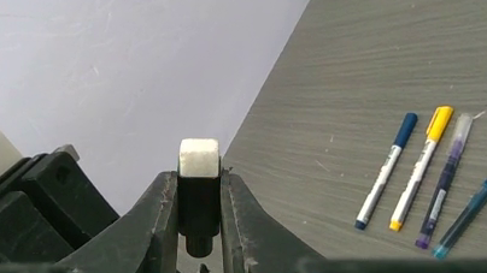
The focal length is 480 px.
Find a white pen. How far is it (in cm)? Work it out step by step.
Location: (444, 112)
Edges: (391, 229), (446, 106)
Size in pixels = √((446 − 391)² + (229 − 106)²) = 135 px
Actual size ≈ 14.0 cm
Depth = focal length × actual size / size in pixels = 480 × 14.0 / 135 = 49.8 cm
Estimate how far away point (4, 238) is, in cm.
16.8
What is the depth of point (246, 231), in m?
0.094
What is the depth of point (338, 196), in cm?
55.4
